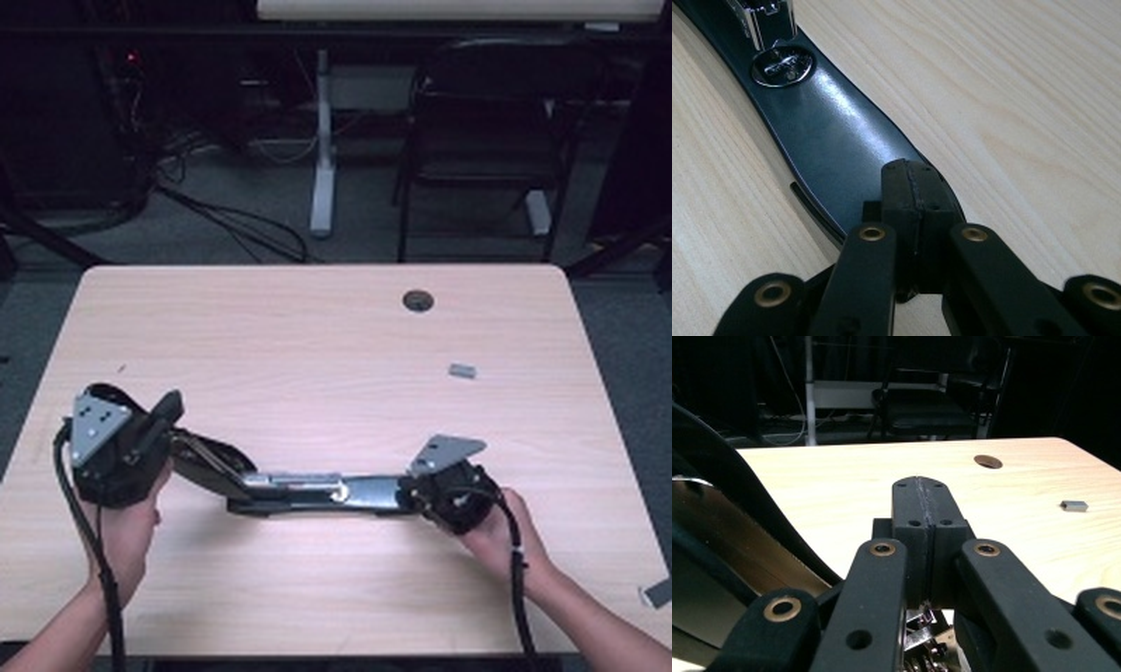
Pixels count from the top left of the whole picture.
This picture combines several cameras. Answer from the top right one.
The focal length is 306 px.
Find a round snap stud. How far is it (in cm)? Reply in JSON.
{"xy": [782, 66], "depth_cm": 13.3}
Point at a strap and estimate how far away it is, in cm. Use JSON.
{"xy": [827, 140], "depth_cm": 12.1}
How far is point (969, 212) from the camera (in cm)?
13.1
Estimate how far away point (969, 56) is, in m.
0.171
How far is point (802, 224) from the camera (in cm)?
12.1
